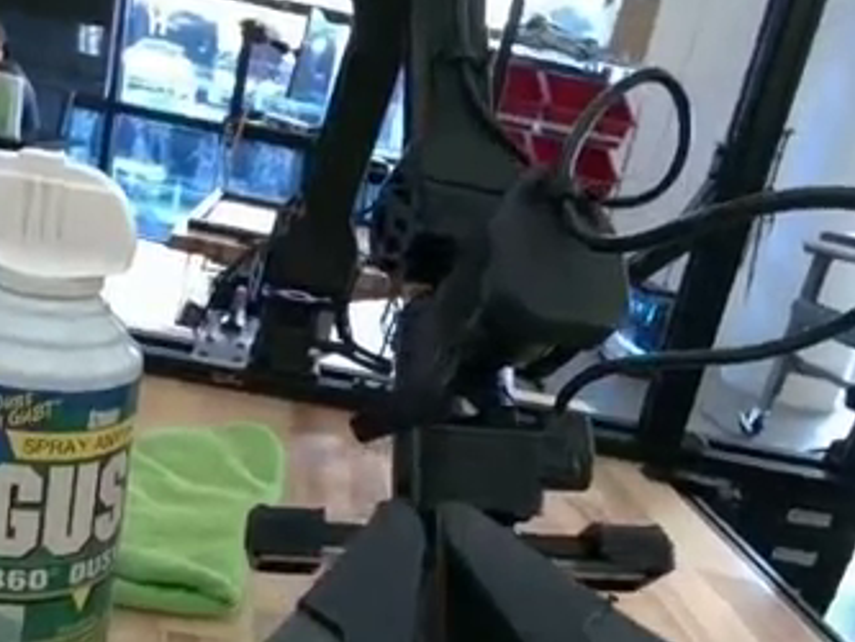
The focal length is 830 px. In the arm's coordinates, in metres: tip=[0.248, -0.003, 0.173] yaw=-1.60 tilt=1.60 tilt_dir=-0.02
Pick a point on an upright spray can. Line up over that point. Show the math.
Upright spray can: at (32, 471)
Spot straight below the gripper: below the picture
Gap right in the picture ≈ -0.087 m
Gap up in the picture ≈ 0.098 m
Picture right, in the arm's axes = (cos(yaw), sin(yaw)) = (cos(-1.60), sin(-1.60)) = (-0.029, -1.000)
Picture up, in the arm's axes = (-sin(yaw), cos(yaw)) = (1.000, -0.029)
Move = gap right × picture right + gap up × picture up = -0.087 × (-0.029, -1.000) + 0.098 × (1.000, -0.029) = (0.101, 0.084) m
New position = tip + move = (0.248, -0.003) + (0.101, 0.084) = (0.349, 0.081) m
Distance to move = √(0.101² + 0.084²) = 0.131 m
Lined up already (within 0.02 m)? 0.131 ≥ 0.02, so no
